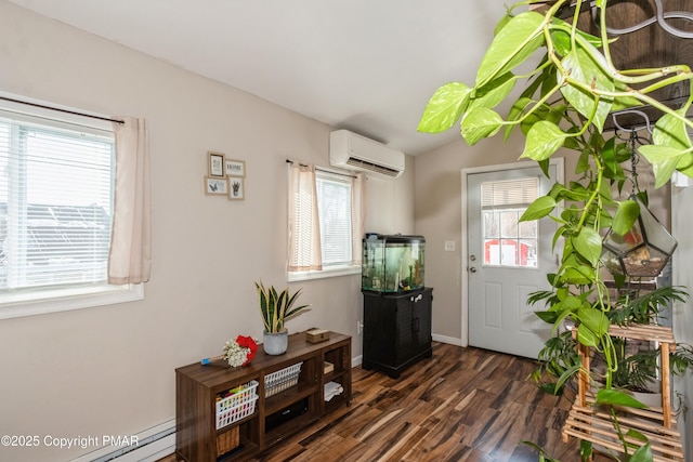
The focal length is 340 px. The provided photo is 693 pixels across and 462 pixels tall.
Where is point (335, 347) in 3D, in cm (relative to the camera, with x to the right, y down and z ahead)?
(-8, 86, 252)

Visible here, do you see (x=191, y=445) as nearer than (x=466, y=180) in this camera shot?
Yes

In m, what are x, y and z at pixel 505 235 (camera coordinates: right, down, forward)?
(1.74, 0.05, 3.75)

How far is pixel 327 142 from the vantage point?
3.13 meters

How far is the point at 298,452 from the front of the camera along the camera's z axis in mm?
2051

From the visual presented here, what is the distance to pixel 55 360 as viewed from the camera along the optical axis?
1.65 meters

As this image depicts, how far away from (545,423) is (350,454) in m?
1.42

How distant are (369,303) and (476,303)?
1441 millimetres

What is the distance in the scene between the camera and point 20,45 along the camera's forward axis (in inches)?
61.1

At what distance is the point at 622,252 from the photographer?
912mm

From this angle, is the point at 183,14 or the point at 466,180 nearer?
the point at 183,14

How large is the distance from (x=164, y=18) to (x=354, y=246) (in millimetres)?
2261

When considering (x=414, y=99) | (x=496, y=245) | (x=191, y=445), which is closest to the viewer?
(x=191, y=445)

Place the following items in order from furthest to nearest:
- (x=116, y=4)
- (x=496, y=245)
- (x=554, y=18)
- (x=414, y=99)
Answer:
(x=496, y=245) > (x=414, y=99) > (x=116, y=4) > (x=554, y=18)

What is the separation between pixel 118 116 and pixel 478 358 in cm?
374

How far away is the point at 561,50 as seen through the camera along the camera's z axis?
355mm

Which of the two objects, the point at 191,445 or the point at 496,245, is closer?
the point at 191,445

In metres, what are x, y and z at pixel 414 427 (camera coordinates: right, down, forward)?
(0.46, 1.34, 2.33)

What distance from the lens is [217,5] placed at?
1.68 metres

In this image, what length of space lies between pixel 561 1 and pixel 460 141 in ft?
13.1

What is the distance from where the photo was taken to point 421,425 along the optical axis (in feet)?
7.73

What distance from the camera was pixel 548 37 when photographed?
320 mm

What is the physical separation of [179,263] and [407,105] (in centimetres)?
221
